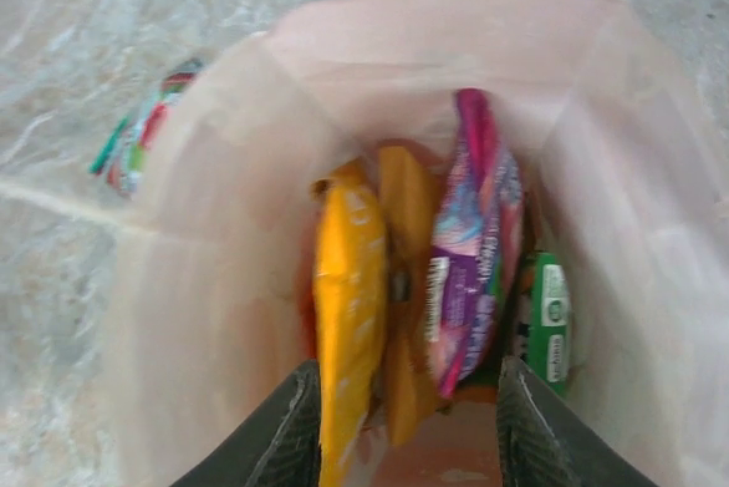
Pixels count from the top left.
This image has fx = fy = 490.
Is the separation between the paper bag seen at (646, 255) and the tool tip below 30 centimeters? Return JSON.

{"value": true}

